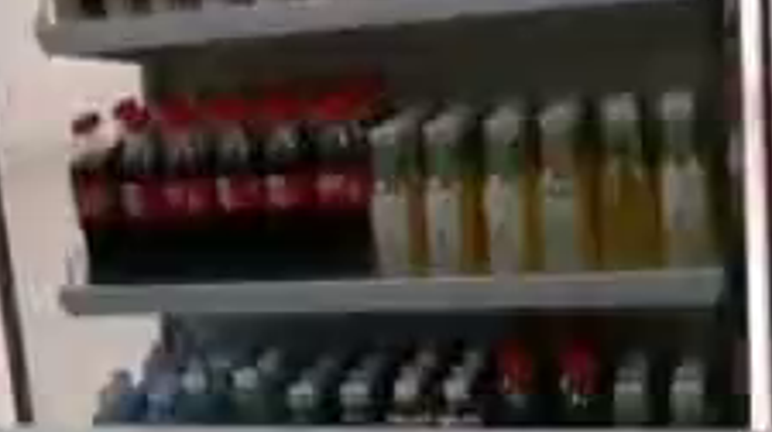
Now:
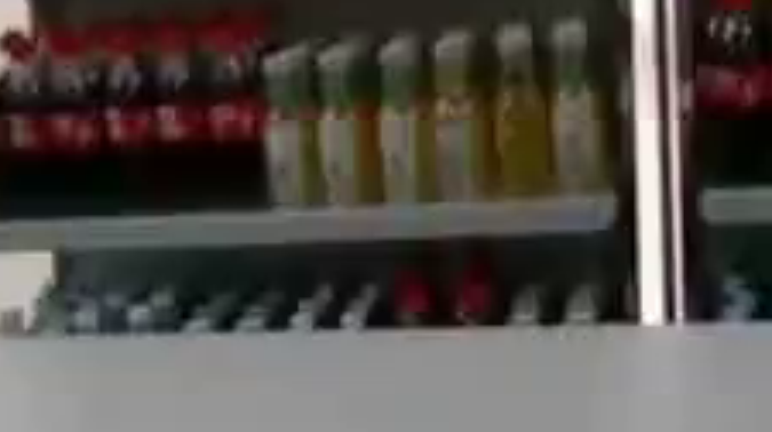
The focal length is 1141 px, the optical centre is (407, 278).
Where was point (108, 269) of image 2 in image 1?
[215, 332]
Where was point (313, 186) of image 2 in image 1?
[420, 255]
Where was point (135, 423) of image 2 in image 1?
out of view
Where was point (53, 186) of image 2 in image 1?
[164, 252]
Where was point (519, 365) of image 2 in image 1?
out of view
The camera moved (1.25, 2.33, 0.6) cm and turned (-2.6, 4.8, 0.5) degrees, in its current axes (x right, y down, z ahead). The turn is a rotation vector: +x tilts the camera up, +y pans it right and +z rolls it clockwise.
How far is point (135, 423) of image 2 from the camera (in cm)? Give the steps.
Match in image 1: out of view, so can't triangulate
Depth ~ 54.6 cm
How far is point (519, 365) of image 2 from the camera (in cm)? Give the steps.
Match in image 1: out of view, so can't triangulate
Depth ~ 58.5 cm
